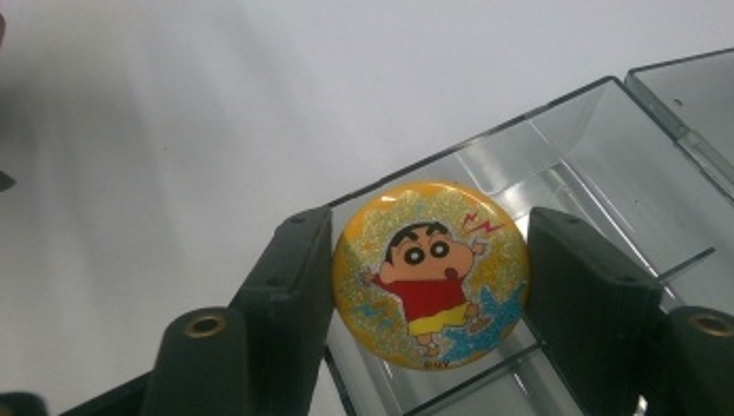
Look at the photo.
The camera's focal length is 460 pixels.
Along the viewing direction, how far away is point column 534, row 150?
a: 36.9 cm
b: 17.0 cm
b
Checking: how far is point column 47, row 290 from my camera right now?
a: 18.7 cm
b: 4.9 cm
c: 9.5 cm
a
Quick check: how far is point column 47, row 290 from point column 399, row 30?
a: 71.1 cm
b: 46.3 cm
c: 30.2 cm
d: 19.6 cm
d
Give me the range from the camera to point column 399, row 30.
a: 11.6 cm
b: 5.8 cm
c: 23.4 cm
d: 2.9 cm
c
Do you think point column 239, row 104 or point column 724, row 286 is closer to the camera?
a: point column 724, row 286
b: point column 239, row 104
a
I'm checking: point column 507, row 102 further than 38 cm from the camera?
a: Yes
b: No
b
